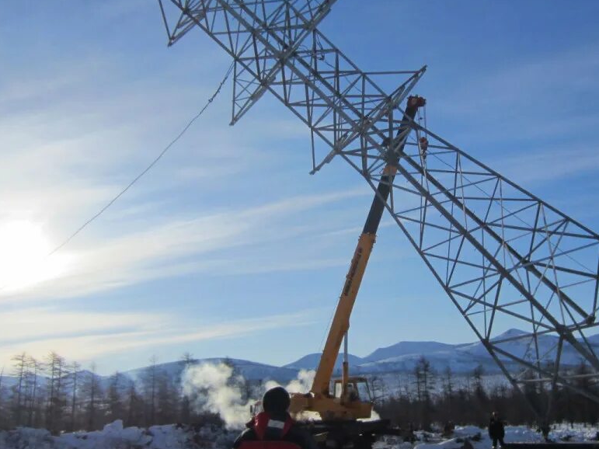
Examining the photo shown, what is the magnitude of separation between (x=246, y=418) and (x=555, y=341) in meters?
27.0

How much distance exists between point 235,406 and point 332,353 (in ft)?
125

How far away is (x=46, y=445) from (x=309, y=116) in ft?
81.7

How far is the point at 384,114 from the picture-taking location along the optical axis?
19.6 m

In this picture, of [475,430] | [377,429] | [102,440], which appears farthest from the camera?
[102,440]

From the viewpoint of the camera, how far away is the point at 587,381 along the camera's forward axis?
60.3 feet

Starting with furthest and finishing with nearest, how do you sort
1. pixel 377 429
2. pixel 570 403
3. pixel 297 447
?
pixel 570 403
pixel 377 429
pixel 297 447

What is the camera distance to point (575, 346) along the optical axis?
17223 millimetres

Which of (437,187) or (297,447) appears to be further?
(437,187)

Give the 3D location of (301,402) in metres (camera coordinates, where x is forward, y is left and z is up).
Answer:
(21.97, -0.12, -5.57)

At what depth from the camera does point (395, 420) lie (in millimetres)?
52835

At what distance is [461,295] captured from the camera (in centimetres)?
1858

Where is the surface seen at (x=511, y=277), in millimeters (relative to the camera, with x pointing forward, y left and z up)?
(17637, -5569, -1396)

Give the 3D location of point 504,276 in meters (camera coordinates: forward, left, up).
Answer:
(17.75, -5.41, -1.38)

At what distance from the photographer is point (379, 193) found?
20.0 m

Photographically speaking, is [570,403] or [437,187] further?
[570,403]

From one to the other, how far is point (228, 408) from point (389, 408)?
31699 millimetres

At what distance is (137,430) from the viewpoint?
38363 mm

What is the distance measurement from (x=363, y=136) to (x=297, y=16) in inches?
159

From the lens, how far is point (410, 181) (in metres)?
19.1

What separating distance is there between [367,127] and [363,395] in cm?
1305

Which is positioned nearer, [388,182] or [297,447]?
[297,447]

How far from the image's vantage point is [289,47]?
19713 mm
